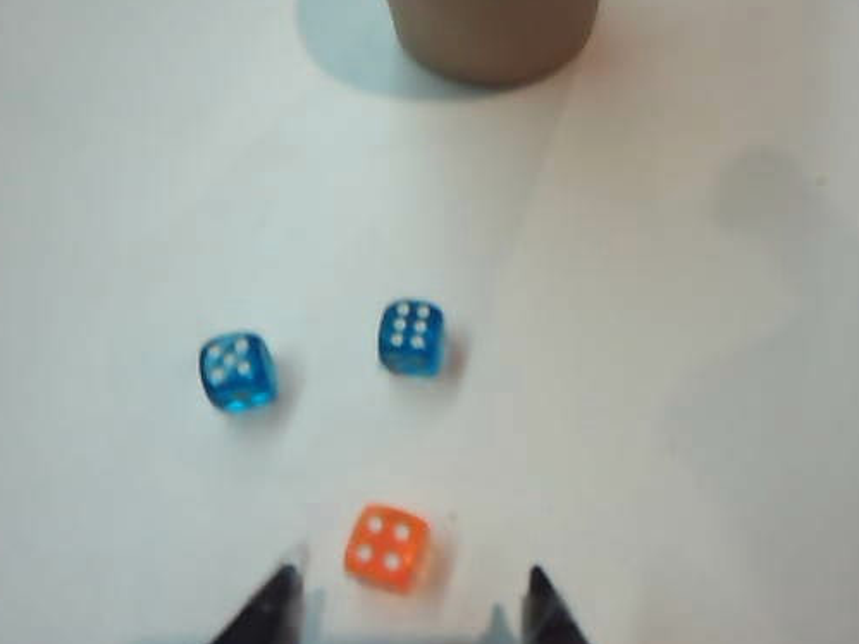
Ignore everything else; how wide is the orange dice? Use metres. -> 0.013 metres
